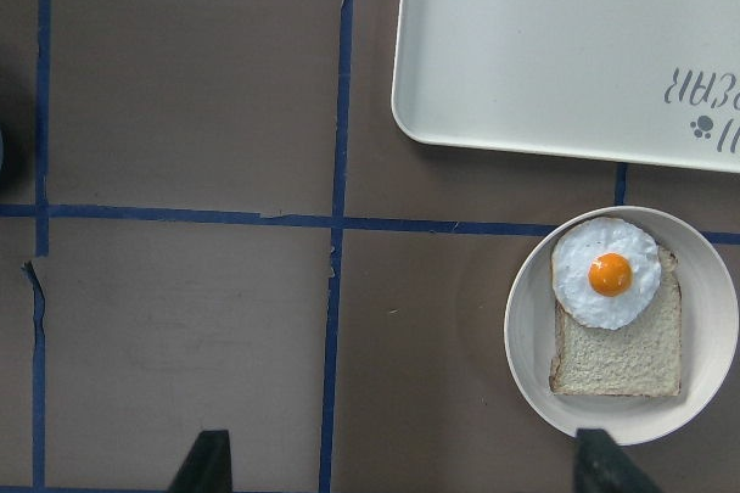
If you had to point to where the fried egg at <606, 267> is, would you point right or left of centre?
right
To bring the fried egg at <606, 267> and the gripper together by moving only the fried egg at <606, 267>, which way should it go in the camera view: right or left?
left
